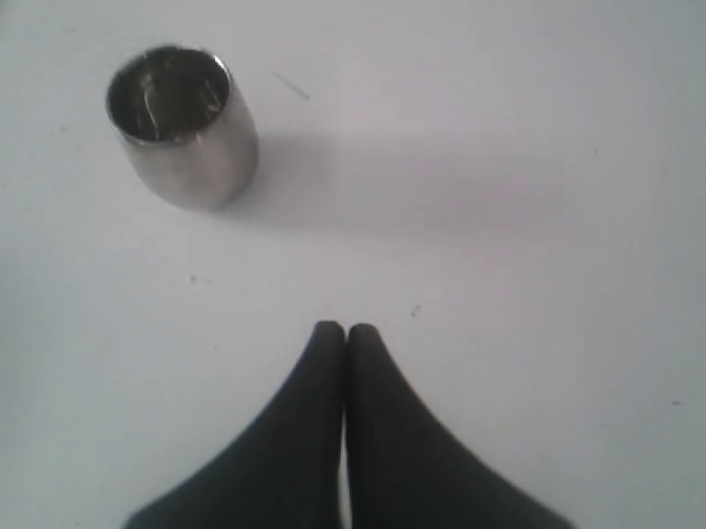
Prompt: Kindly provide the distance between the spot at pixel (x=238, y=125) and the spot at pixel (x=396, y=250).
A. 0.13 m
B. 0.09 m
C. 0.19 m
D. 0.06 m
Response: A

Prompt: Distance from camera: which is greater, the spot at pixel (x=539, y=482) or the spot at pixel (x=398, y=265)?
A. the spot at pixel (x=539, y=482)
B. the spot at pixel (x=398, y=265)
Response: B

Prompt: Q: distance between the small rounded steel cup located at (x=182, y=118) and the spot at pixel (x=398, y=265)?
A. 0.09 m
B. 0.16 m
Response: B

